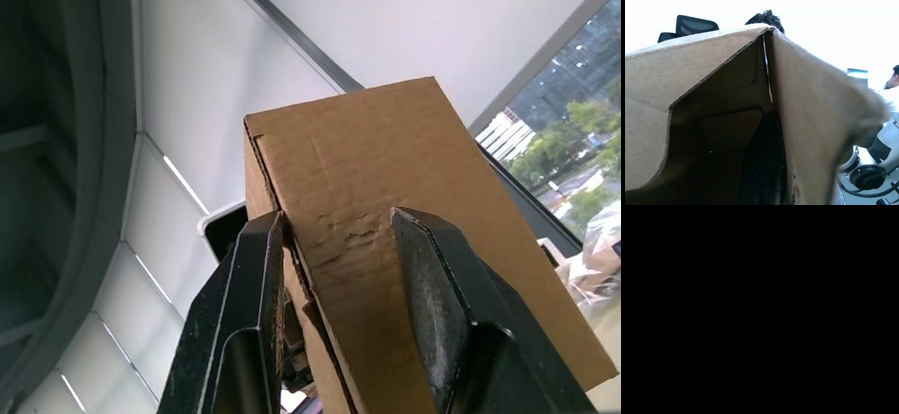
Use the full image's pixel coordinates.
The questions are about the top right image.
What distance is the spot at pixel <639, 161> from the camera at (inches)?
roughly 2.4 in
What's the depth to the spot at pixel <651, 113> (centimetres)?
roughly 5.7 cm
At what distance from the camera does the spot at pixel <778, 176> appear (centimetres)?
roughly 6.3 cm
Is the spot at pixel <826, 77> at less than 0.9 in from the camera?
no
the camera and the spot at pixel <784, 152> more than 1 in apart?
yes
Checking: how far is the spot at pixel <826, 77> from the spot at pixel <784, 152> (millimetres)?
roughly 35 mm
